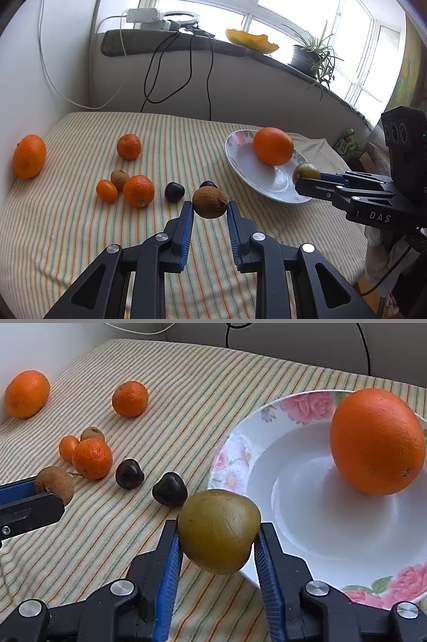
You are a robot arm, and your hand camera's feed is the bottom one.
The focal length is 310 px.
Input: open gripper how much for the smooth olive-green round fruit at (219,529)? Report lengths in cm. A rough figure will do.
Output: about 3 centimetres
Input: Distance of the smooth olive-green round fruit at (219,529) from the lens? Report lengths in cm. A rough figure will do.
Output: about 10 centimetres
